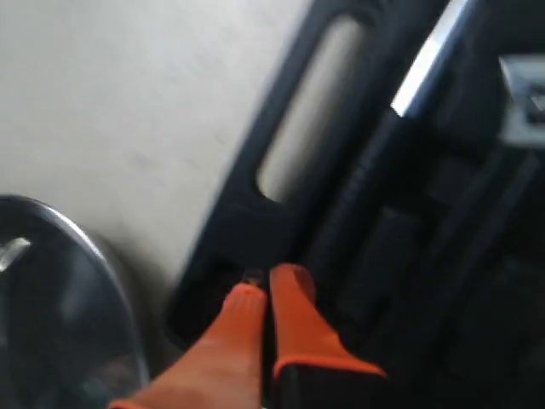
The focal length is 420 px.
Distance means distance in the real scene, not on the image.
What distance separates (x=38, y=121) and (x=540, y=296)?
0.305 meters

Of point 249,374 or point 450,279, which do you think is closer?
point 249,374

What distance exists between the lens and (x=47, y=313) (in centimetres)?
27.6

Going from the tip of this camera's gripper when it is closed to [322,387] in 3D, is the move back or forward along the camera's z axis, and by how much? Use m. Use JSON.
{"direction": "back", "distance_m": 0.056}

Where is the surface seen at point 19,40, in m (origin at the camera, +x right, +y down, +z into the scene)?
(-0.182, -0.106, 0.306)

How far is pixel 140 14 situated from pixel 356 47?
14.1 centimetres

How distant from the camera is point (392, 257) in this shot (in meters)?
0.168

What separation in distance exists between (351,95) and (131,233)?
0.156 metres

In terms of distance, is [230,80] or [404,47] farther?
[230,80]

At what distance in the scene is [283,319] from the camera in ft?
0.290

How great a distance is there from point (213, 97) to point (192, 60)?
1.03 inches

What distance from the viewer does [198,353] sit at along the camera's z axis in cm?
7.5

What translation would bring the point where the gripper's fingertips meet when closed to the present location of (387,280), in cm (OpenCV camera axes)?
(4.7, 0.5, 4.9)

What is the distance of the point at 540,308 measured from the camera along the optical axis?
14.9 cm

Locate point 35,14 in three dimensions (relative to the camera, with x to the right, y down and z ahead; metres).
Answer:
(-0.167, -0.123, 0.300)

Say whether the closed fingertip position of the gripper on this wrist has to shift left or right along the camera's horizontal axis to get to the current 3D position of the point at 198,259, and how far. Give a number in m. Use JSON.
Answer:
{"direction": "left", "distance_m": 0.035}

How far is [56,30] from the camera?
0.952 feet

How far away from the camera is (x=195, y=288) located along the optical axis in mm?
205

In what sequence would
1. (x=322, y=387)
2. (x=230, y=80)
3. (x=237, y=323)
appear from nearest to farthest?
(x=322, y=387) < (x=237, y=323) < (x=230, y=80)

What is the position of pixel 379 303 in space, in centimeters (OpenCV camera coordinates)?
(4.4, 4.7, 17.1)

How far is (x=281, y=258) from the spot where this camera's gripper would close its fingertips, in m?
0.066

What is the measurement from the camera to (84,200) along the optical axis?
0.271 m

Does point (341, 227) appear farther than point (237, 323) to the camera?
Yes

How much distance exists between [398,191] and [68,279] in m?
0.213

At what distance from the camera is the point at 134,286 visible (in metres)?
0.240

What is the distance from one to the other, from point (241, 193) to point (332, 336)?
0.387 feet

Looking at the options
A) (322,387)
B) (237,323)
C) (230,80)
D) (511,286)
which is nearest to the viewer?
(322,387)
